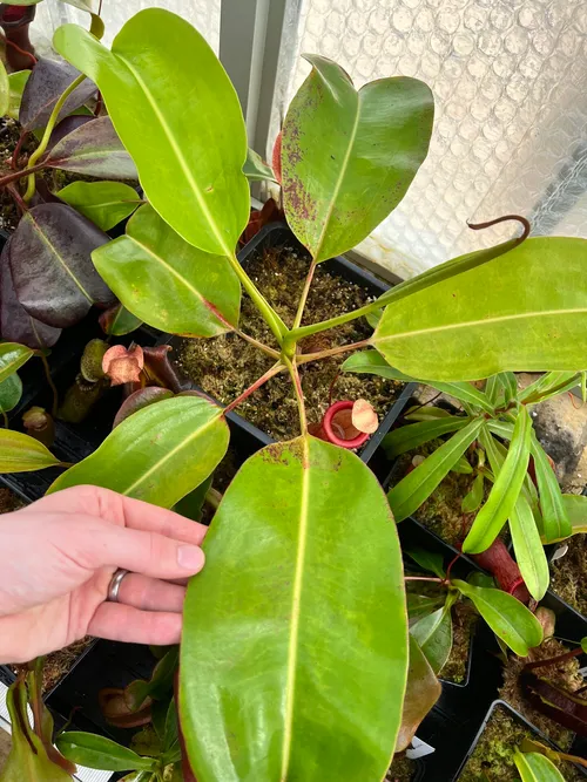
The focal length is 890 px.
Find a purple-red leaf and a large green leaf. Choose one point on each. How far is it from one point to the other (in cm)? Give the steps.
Purple-red leaf: pixel (58, 265), depth ≈ 46.4 cm
Large green leaf: pixel (174, 121), depth ≈ 43.0 cm
Difference in the image plane ≈ 9.2 cm
Depth difference = 46.4 − 43.0 = 3.4 cm
Total distance = √(difference in the image plane² + depth difference²) = √(9.2² + 3.4²) = 9.8 cm
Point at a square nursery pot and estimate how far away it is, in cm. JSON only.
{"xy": [346, 274], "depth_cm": 55.7}
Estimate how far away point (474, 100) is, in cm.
51.0
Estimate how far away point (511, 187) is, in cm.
53.5
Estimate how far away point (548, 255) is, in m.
0.416
